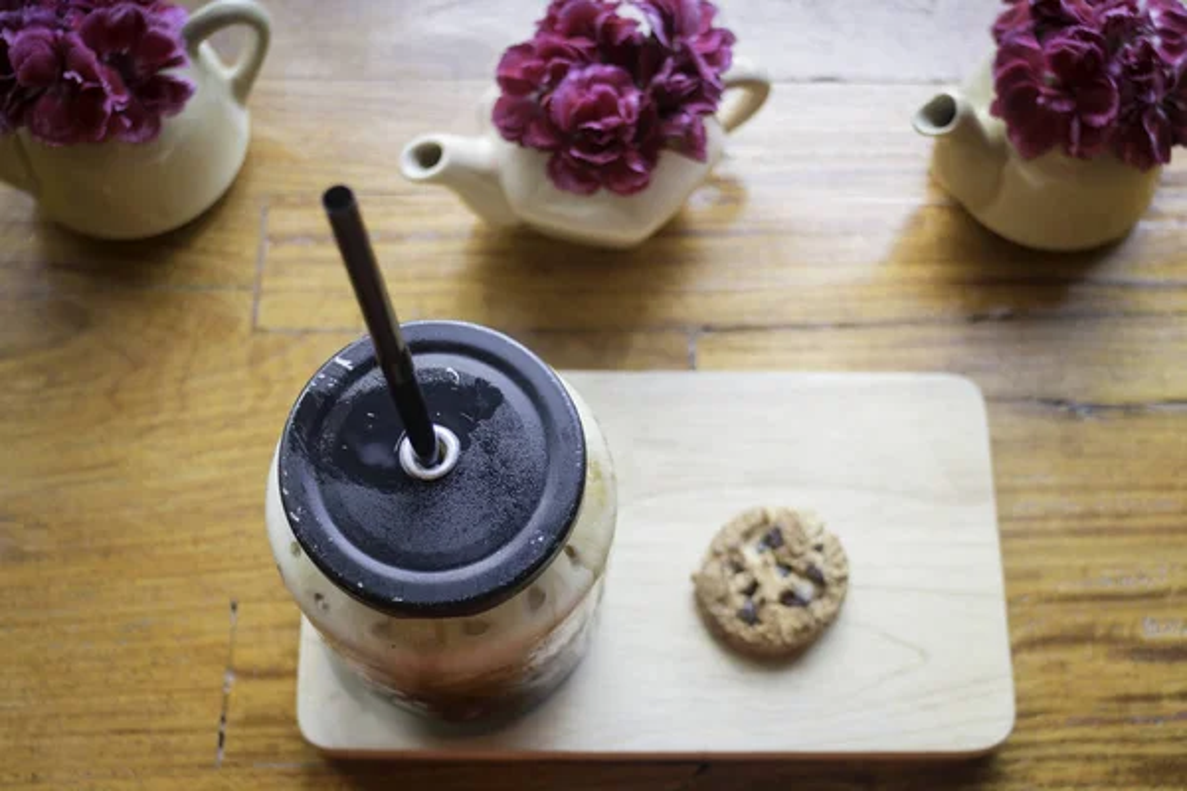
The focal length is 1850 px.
1. The chocolate chip cookie and the iced coffee drink: which of them is farther from the lens?
the chocolate chip cookie
2. Any idea how far the chocolate chip cookie at column 772, row 582 is from the white ceramic teapot at column 566, row 212?
0.141 m
3. What's the range from the camera to the light wood cutting board at column 665, row 528?
0.610 m
4. Work out how far pixel column 841, row 16 is from the black drinking straw at column 380, row 321.
0.332 m
5. In this photo, does the white ceramic teapot at column 566, row 212 lie less than 0.9 m from the point the shot was taken from? Yes or no?
yes
6. What's nearer the camera in this picture, the black drinking straw or pixel column 841, row 16?
the black drinking straw
